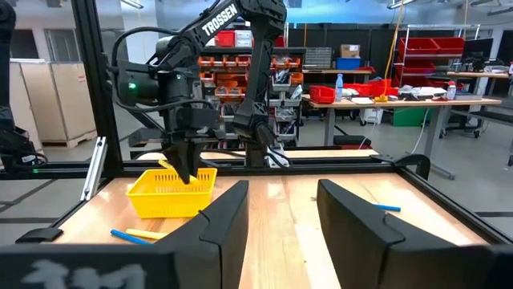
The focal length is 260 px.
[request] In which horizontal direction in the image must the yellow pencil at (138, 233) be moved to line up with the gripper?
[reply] right
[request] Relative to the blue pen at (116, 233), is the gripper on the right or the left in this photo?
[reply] right
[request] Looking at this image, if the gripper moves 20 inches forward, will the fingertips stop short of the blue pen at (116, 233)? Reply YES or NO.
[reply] NO
